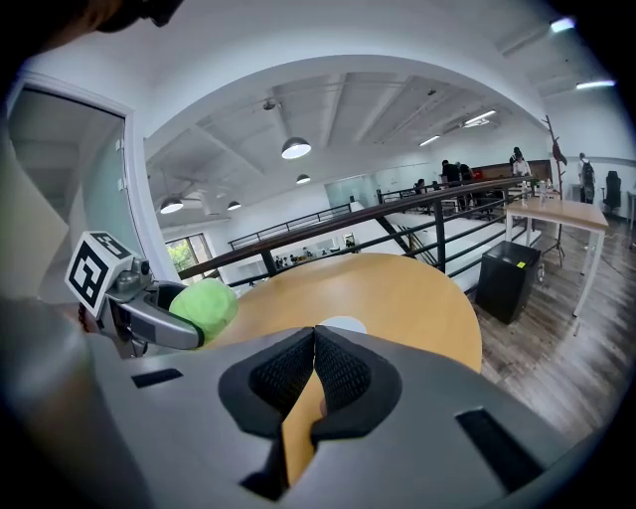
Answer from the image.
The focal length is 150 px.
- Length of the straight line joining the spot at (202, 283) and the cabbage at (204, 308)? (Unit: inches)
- 1.5 in.
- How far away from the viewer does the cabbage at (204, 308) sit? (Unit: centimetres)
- 13.8 cm.
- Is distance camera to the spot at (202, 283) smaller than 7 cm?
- No.
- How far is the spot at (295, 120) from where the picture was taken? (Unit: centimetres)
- 347.0 cm.
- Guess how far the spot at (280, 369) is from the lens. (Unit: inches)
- 2.7 in.
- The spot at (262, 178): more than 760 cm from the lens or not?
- No.
